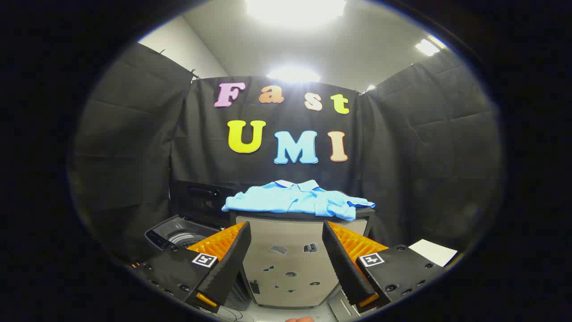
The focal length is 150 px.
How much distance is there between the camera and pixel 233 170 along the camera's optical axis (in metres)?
1.122

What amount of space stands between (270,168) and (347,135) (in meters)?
0.769

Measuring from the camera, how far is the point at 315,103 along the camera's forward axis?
1.272m

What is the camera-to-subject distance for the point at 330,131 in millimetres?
1232

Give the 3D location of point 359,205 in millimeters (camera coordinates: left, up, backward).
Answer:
(-199, -127, -377)

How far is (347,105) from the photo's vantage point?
1.319 m

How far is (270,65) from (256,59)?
1.041ft

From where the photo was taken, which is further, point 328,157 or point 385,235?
point 328,157

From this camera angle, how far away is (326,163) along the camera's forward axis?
1192mm

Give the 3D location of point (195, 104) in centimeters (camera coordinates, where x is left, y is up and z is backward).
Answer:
(86.8, 65.5, -101.0)

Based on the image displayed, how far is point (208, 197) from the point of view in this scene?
0.569m

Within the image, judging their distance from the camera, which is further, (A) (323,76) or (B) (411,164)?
(A) (323,76)

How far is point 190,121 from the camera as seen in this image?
3.216 feet

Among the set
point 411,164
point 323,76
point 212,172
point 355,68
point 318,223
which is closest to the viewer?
point 318,223

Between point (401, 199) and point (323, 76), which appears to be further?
point (323, 76)

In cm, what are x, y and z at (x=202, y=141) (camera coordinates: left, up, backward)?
(73.0, 24.8, -105.0)

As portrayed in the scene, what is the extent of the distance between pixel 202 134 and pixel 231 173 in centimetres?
45.7

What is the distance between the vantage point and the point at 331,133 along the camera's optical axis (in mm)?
1228

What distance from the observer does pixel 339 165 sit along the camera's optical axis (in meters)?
1.199

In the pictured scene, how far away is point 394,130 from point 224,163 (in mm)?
1396

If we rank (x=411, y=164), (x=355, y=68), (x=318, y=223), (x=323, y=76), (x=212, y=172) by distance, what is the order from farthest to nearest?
(x=323, y=76) > (x=355, y=68) > (x=212, y=172) > (x=411, y=164) > (x=318, y=223)

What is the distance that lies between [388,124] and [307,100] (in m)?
0.779

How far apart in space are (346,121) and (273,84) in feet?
2.726
